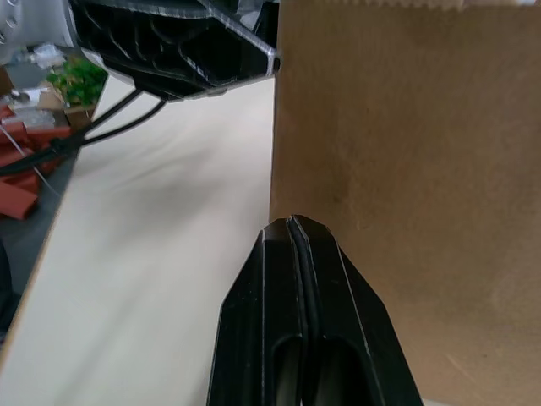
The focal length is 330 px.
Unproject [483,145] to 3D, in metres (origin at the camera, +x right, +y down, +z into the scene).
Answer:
(0.047, -0.012, 0.071)

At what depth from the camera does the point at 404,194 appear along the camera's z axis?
0.09 meters

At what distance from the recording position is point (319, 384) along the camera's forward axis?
0.06m

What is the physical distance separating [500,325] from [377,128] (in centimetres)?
6.5

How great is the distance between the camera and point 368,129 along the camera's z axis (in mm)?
82

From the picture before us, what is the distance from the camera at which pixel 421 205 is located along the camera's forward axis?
3.29 inches

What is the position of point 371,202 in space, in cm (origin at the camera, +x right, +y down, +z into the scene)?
(2.9, 0.0, 9.0)

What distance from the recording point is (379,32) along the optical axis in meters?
0.07

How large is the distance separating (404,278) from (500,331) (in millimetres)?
30

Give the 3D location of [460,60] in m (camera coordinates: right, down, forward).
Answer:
(0.038, -0.028, 0.065)

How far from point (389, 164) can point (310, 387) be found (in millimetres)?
54

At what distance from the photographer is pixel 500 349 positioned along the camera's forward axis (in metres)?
0.10

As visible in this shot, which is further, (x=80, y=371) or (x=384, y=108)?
(x=80, y=371)

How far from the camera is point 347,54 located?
7.5 cm

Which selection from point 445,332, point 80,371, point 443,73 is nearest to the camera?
point 443,73

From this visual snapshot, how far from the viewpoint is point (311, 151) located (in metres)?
0.09

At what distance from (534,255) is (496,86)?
0.04m

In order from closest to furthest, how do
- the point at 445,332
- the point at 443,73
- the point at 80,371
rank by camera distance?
the point at 443,73
the point at 445,332
the point at 80,371

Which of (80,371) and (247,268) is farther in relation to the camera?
(80,371)

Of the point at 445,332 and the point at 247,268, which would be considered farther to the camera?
the point at 445,332

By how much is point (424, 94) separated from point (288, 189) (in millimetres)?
44

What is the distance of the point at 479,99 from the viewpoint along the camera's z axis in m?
0.07
